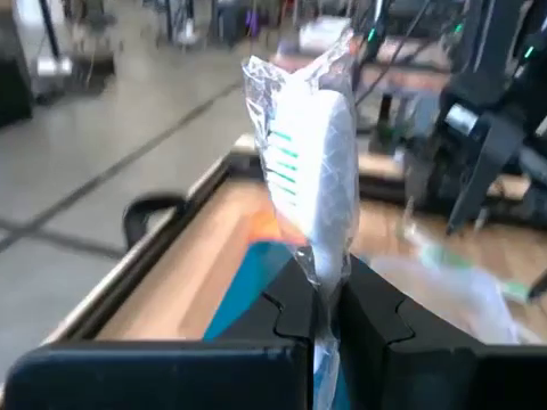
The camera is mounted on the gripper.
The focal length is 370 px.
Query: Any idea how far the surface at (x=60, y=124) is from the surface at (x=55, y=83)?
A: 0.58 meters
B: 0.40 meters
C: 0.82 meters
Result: C
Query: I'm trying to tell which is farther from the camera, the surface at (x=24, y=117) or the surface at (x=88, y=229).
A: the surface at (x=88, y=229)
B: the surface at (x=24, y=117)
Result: B
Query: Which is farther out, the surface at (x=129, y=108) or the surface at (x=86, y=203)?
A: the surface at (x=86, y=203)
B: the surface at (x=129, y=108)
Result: B
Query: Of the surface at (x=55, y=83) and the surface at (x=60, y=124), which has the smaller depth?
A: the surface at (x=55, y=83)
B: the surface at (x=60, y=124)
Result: B
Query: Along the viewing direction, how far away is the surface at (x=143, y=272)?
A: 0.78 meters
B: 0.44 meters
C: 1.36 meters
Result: B
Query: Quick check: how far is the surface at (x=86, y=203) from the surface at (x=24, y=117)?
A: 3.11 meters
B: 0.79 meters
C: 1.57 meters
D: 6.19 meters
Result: C
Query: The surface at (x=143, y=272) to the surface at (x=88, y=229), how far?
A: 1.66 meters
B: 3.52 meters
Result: A
